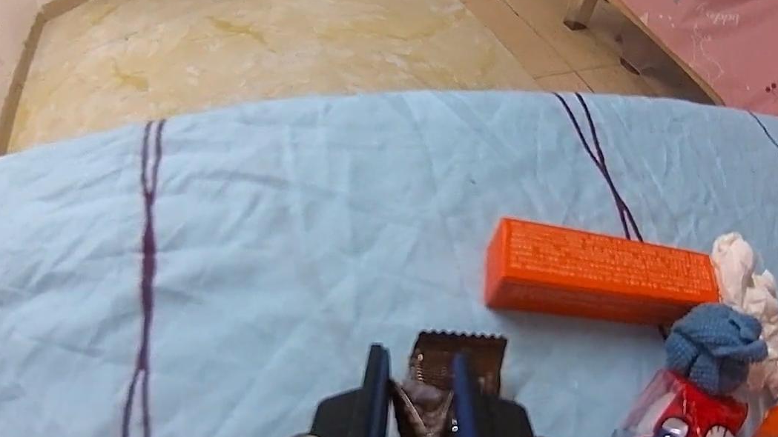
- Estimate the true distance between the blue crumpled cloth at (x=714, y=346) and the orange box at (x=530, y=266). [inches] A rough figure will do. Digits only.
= 3
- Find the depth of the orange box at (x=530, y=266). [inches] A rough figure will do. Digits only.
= 6
